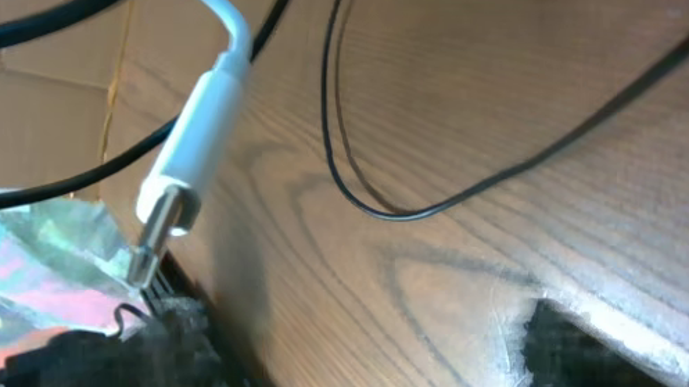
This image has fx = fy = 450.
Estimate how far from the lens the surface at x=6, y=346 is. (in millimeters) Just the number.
854

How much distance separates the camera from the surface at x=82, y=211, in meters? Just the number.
0.860

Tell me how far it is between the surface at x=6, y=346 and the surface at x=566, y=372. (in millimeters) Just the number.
1066

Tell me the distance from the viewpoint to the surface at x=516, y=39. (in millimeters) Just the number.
229

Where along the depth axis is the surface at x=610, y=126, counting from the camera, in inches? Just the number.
7.7

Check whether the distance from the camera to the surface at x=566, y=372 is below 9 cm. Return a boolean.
True

